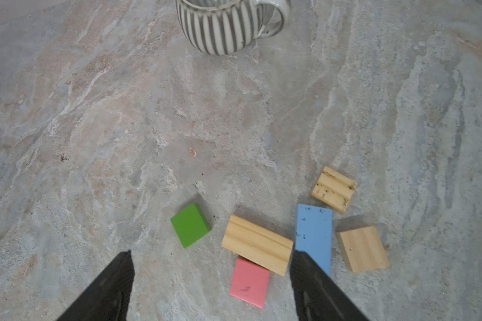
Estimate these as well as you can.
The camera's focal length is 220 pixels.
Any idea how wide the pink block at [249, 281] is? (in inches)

Probably around 1.2 in.

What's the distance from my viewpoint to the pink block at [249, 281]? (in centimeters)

Approximately 20.2 cm.

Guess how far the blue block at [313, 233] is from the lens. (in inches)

Roughly 7.9 in from the viewpoint.

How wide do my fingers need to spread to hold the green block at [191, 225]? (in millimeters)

Probably around 32 mm.

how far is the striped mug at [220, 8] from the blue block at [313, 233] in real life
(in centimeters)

I get 21.5 cm.

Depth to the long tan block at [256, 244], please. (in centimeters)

Roughly 20.9 cm.

